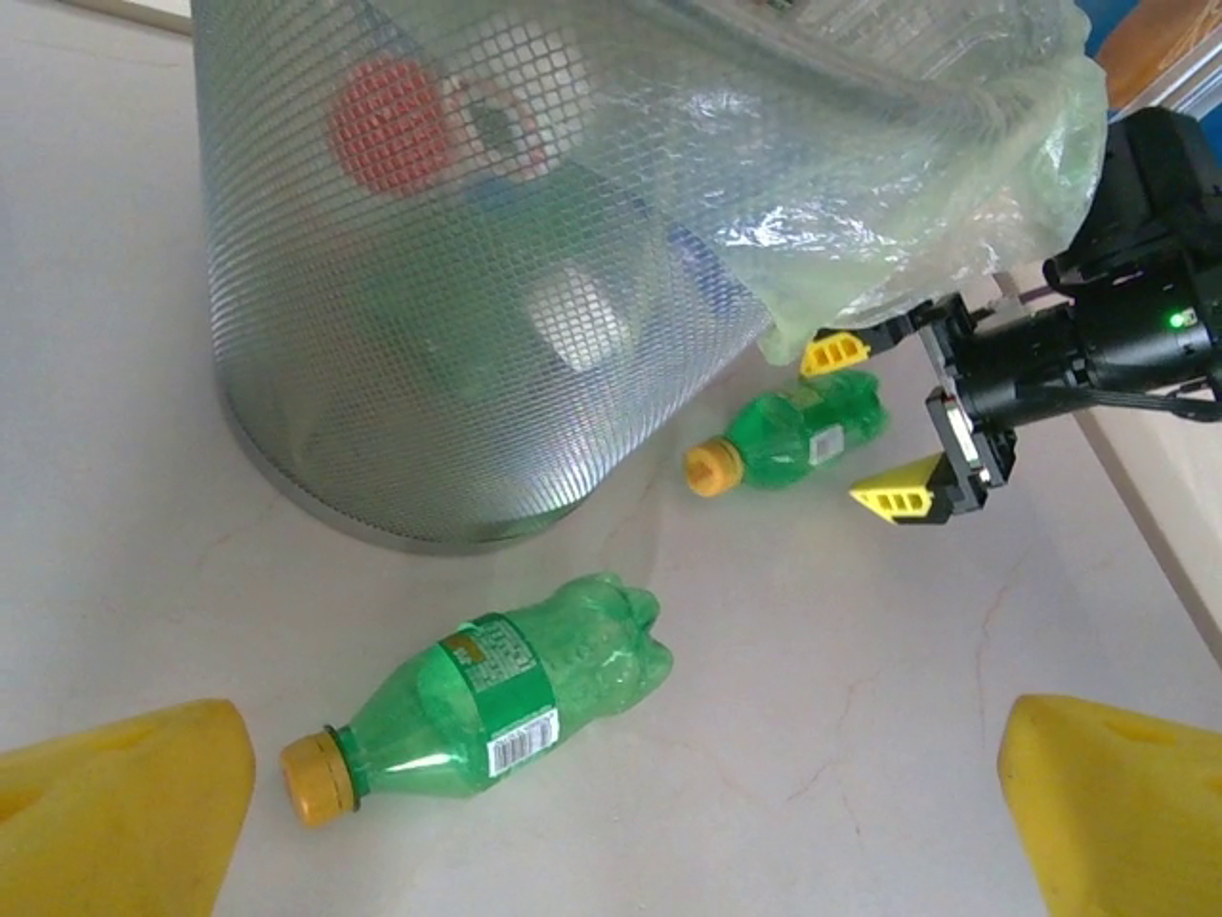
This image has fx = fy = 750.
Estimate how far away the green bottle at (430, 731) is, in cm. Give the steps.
Real size ≈ 16.1 cm
Opposite edges: (296, 807), (657, 604)
Apparent size = √((657 - 296)² + (807 - 604)²) = 414 px
Distance from the camera = focal length × real size / apparent size = 750 × 16.1 / 414 = 29.2 cm
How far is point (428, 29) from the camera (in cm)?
14.3
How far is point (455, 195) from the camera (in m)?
0.177
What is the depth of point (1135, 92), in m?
0.717
